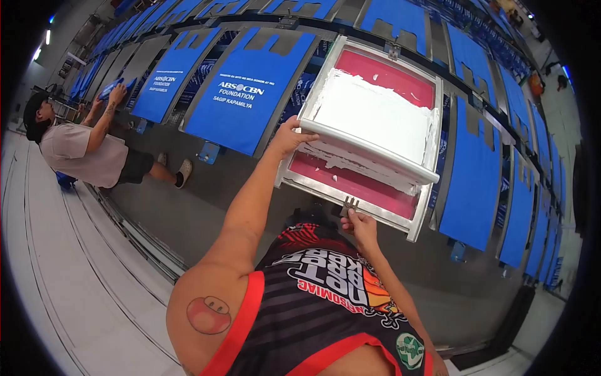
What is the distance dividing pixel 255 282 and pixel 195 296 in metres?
0.069

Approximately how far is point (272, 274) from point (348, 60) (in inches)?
29.53

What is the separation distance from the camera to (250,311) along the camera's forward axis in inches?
6.20

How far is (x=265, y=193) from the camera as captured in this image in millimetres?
421

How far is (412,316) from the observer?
0.296 meters

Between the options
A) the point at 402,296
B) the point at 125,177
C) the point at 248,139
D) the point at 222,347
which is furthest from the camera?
the point at 125,177

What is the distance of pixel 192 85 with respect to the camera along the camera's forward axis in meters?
1.106

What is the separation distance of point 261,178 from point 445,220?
0.615m

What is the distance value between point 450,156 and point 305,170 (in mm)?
556

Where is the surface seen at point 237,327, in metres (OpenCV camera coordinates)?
(-0.054, 0.129, 0.139)

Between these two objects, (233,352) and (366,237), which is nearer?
(233,352)

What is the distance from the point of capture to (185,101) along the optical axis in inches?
62.77

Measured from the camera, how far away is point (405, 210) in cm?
52.6

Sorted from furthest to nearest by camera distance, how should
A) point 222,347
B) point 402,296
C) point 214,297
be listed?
point 402,296 → point 214,297 → point 222,347

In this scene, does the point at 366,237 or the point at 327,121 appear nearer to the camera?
the point at 366,237

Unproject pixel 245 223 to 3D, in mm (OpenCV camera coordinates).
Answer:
(-97, 68, 363)

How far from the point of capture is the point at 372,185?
54.5 centimetres

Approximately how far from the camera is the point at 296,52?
0.631 meters

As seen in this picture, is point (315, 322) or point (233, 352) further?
point (315, 322)

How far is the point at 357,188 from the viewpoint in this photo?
0.542 m

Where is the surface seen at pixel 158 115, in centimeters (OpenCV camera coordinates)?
(-64.1, -34.5, 68.7)

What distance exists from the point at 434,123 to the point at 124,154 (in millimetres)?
1568

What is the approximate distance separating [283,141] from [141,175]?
1171 mm
